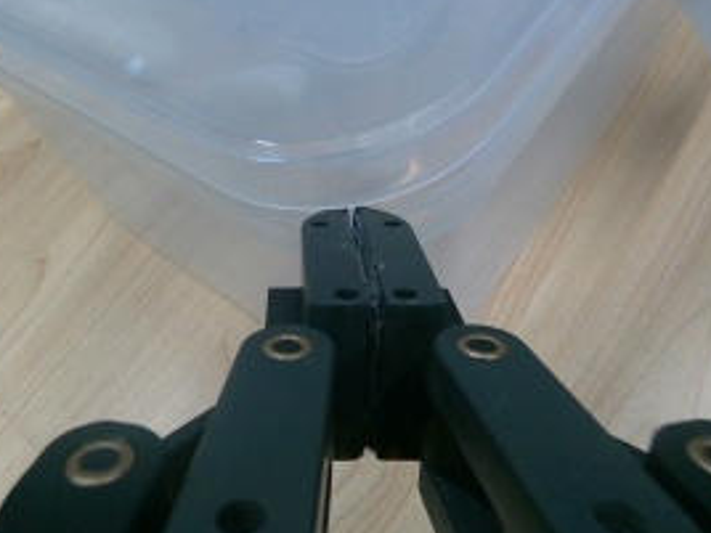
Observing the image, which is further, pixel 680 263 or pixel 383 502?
pixel 680 263

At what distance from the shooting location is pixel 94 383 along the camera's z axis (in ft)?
0.672

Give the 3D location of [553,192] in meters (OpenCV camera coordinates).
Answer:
(0.075, -0.028, 0.225)

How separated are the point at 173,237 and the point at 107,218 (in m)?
0.044

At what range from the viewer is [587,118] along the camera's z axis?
0.242 metres

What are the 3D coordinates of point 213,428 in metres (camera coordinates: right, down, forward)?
(-0.016, 0.018, 0.062)

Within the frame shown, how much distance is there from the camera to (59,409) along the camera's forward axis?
0.201 m

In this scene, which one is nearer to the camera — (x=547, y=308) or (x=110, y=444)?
(x=110, y=444)

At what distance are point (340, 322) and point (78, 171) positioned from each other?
21.7 cm

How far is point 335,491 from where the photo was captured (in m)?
0.176

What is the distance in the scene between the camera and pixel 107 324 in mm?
217

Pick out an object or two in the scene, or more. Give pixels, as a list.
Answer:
- box [279, 78]

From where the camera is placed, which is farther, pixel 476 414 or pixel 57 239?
pixel 57 239

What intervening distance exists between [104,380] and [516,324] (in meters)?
0.148

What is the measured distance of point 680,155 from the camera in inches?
8.96

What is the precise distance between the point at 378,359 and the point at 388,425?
11 millimetres

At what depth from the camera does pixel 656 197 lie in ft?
0.717

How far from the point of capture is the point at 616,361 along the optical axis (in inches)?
7.44
